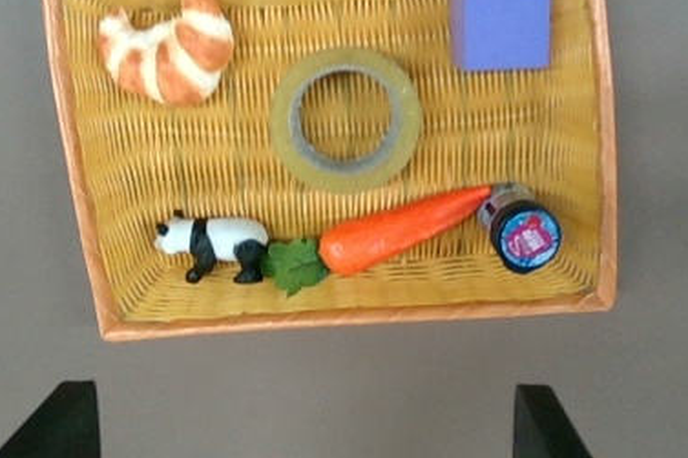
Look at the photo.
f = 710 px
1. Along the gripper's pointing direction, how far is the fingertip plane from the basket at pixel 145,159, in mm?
413mm
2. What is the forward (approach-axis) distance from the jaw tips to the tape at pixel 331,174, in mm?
372mm
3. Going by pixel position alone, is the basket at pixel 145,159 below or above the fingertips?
above
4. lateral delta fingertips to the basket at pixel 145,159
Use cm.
15.7cm left
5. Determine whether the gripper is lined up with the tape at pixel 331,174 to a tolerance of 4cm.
yes
